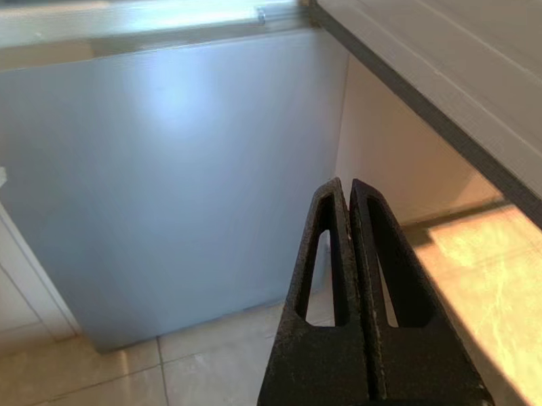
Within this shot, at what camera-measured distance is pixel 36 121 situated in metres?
0.674

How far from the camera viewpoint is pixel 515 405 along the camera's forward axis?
104.0cm

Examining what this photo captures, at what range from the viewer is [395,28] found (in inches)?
19.60

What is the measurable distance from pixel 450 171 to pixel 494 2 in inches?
37.08

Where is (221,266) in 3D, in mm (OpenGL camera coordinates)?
(-117, -151, -1048)

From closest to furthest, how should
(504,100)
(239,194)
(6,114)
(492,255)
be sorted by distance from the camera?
(504,100) → (6,114) → (239,194) → (492,255)

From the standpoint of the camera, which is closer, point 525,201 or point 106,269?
point 525,201

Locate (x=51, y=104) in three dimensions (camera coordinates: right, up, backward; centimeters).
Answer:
(-31.8, 14.3, -66.3)

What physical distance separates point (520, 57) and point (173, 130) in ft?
1.821

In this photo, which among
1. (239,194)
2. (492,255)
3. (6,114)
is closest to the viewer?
(6,114)

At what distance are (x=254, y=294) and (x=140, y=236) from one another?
1.304 ft

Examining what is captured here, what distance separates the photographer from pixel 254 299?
1.196 m

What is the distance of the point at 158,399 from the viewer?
1.076 meters

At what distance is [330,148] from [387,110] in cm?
16.8

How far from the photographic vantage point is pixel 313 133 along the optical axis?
0.865 metres

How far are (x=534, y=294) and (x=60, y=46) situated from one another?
4.507ft

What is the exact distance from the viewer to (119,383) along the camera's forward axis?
1.107 metres

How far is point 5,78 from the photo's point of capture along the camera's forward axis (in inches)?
24.39

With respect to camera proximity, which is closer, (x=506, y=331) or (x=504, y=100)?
(x=504, y=100)

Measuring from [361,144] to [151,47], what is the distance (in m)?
0.512

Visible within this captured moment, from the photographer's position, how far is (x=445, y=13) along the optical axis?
0.414 meters

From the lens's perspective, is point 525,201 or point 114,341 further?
point 114,341

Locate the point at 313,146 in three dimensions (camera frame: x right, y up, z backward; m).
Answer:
(0.085, 0.115, -0.887)
